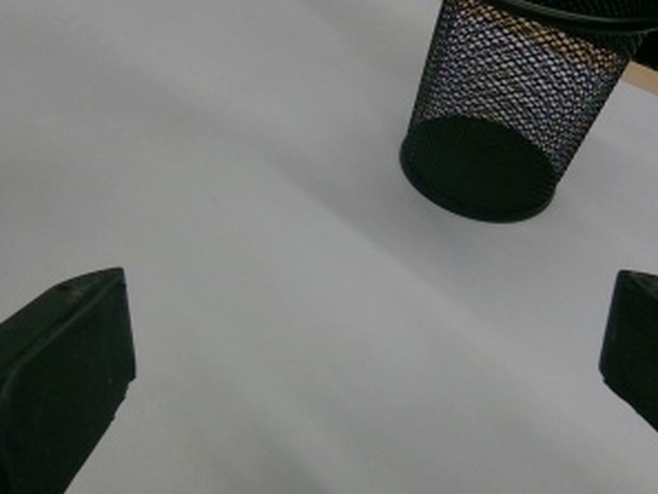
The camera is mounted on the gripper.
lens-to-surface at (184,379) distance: 16.5 cm
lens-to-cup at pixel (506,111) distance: 19.5 cm
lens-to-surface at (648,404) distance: 7.9 cm
